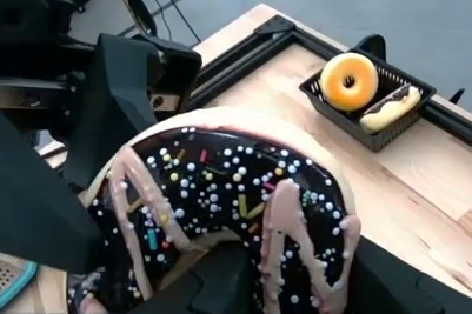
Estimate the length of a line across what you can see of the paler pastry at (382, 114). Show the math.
Physical size ≈ 8.6 cm
Edges: (363, 128), (418, 89)
Size in the image = sqrt((418 - 363)^2 + (128 - 89)^2) = 67 px
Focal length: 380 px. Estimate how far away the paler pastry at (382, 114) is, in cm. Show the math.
Depth = focal length * physical size / size in the image = 380 * 8.6 / 67 = 48.8 cm
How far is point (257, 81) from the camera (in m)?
0.693
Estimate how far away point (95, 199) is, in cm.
9.2
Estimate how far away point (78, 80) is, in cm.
14.7
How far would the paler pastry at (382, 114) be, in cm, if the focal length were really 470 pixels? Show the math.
Depth = focal length * physical size / size in the image = 470 * 8.6 / 67 = 60.3 cm
